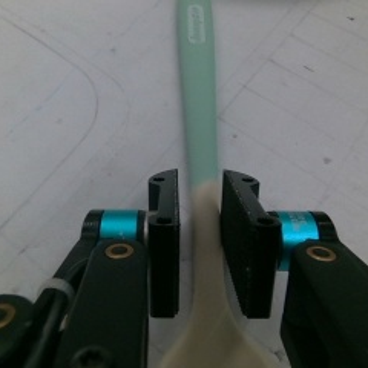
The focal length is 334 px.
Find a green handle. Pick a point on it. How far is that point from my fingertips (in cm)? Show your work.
Where the fingertips would meet: at (197, 206), depth ~ 11.4 cm
Green handle: at (197, 92), depth ~ 12.9 cm
Ahead = object depth - fingertip depth = 12.9 - 11.4 = 1.5 cm
Right of the fingertips ~ 0.1 cm
Down from the fingertips ~ -4.3 cm
Total distance = sqrt(ahead**2 + right**2 + down**2) = sqrt(1.5**2 + 0.1**2 + (-4.3)**2) = 4.6 cm
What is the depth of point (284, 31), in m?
0.150
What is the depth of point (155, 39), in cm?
14.5
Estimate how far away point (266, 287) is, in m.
0.073
